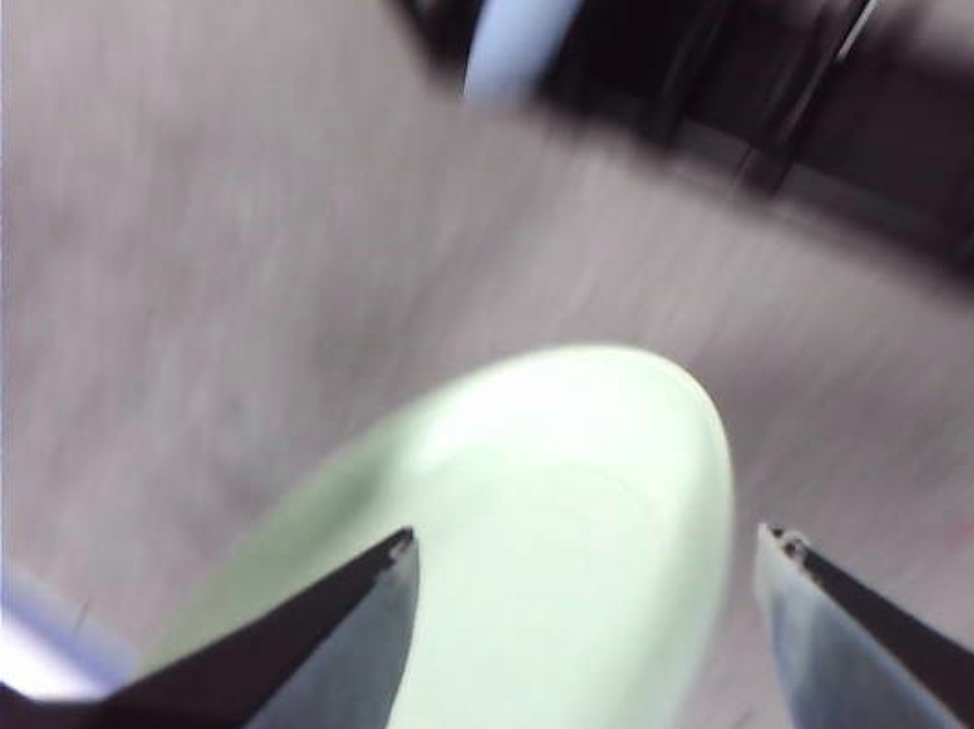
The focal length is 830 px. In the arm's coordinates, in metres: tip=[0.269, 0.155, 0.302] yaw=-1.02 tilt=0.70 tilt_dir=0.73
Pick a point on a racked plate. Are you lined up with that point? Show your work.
Racked plate: at (523, 24)
Going straight down, the gripper lands at: (687, 638)
Offset right in the image ≈ -0.055 m
Offset up in the image ≈ 0.230 m
Image right, in the arm's axes = (cos(yaw), sin(yaw)) = (cos(-1.02), sin(-1.02)) = (0.523, -0.852)
Image up, in the arm's axes = (-sin(yaw), cos(yaw)) = (0.852, 0.523)
Move = offset right × image right + offset up × image up = -0.055 × (0.523, -0.852) + 0.230 × (0.852, 0.523) = (0.167, 0.167) m
New position = tip + move = (0.269, 0.155) + (0.167, 0.167) = (0.436, 0.322) m
Length of the move = √(0.167² + 0.167²) = 0.236 m
Lined up (within 0.02 m)? 0.236 ≥ 0.02, so no
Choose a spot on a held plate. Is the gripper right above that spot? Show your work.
Held plate: at (555, 560)
Going straight down, the gripper lands at: (687, 638)
Offset right in the image ≈ -0.039 m
Offset up in the image ≈ 0.021 m
Image right, in the arm's axes = (cos(yaw), sin(yaw)) = (cos(-1.02), sin(-1.02)) = (0.523, -0.852)
Image up, in the arm's axes = (-sin(yaw), cos(yaw)) = (0.852, 0.523)
Move = offset right × image right + offset up × image up = -0.039 × (0.523, -0.852) + 0.021 × (0.852, 0.523) = (-0.003, 0.044) m
New position = tip + move = (0.269, 0.155) + (-0.003, 0.044) = (0.266, 0.199) m
Length of the move = √((-0.003)² + 0.044²) = 0.044 m
Lined up (within 0.02 m)? 0.044 ≥ 0.02, so no
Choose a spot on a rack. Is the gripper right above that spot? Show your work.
Rack: at (882, 116)
Going straight down, the gripper lands at: (687, 638)
Offset right in the image ≈ 0.106 m
Offset up in the image ≈ 0.258 m
Image right, in the arm's axes = (cos(yaw), sin(yaw)) = (cos(-1.02), sin(-1.02)) = (0.523, -0.852)
Image up, in the arm's axes = (-sin(yaw), cos(yaw)) = (0.852, 0.523)
Move = offset right × image right + offset up × image up = 0.106 × (0.523, -0.852) + 0.258 × (0.852, 0.523) = (0.275, 0.045) m
New position = tip + move = (0.269, 0.155) + (0.275, 0.045) = (0.544, 0.200) m
Length of the move = √(0.275² + 0.045²) = 0.279 m
Lined up (within 0.02 m)? 0.279 ≥ 0.02, so no
